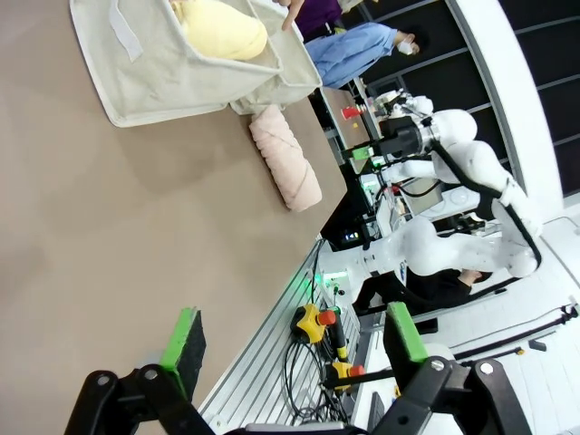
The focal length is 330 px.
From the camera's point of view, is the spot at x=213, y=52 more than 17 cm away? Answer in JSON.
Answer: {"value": true}
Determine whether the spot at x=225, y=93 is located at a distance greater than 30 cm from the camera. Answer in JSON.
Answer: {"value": true}
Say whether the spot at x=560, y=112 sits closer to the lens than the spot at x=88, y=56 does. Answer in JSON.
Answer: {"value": false}
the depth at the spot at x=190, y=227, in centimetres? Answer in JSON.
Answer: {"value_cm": 40.8}
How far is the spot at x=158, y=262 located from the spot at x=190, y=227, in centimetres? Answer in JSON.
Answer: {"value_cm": 7.8}
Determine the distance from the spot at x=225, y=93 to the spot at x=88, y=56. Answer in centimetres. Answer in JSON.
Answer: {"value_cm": 20.2}
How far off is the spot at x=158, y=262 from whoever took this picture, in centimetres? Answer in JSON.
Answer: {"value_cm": 34.3}
